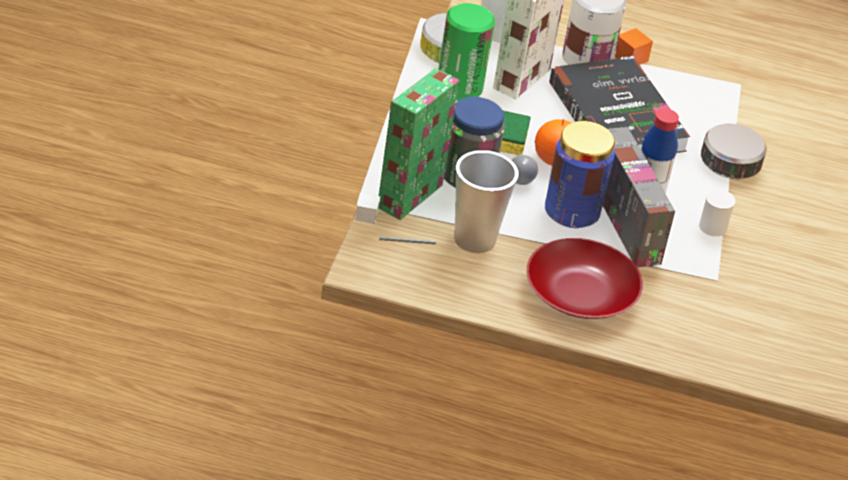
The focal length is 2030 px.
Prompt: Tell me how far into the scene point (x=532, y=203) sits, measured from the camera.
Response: 2.62m from the camera.

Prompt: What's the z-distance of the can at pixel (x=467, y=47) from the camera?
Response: Roughly 2.71m from the viewpoint.

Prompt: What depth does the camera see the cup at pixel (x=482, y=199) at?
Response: The cup at pixel (x=482, y=199) sits about 2.47m away.

